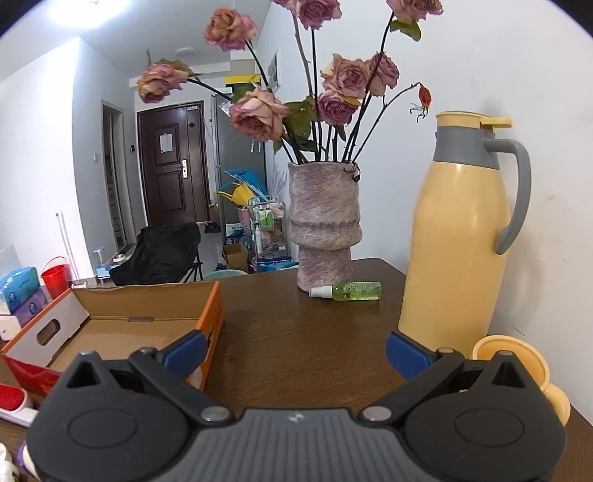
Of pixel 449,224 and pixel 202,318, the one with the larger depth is pixel 202,318.
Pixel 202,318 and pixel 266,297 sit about 8.2 inches from each other.
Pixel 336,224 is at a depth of 17.7 inches.
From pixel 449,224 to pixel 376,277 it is 12.4 inches.
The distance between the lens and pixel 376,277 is 22.9 inches.
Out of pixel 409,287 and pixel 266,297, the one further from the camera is pixel 266,297.
